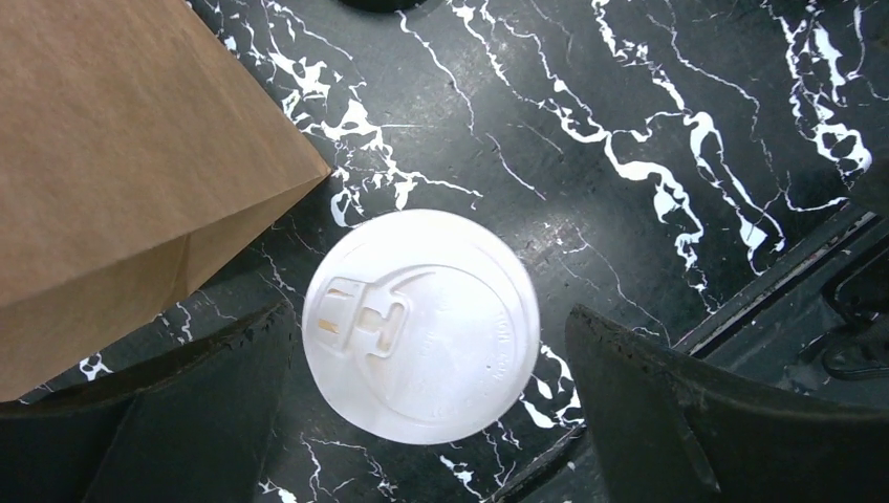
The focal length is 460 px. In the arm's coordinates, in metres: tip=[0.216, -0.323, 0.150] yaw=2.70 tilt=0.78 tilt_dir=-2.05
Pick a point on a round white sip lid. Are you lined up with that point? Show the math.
Round white sip lid: at (420, 314)
Where the gripper would land, going straight down: (428, 302)
Gap right in the image: about -0.003 m
Gap up in the image: about -0.005 m
Image right, in the arm's axes = (cos(yaw), sin(yaw)) = (cos(2.70), sin(2.70)) = (-0.904, 0.427)
Image up, in the arm's axes = (-sin(yaw), cos(yaw)) = (-0.427, -0.904)
Move = gap right * image right + gap up * image up = -0.003 * (-0.904, 0.427) + (-0.005) * (-0.427, -0.904) = (0.005, 0.003) m
Goal = tip + move = (0.216, -0.323) + (0.005, 0.003) = (0.221, -0.320) m
Length of the move = sqrt(0.005^2 + 0.003^2) = 0.006 m
Lined up (within 0.02 m)? 0.006 < 0.02, so yes
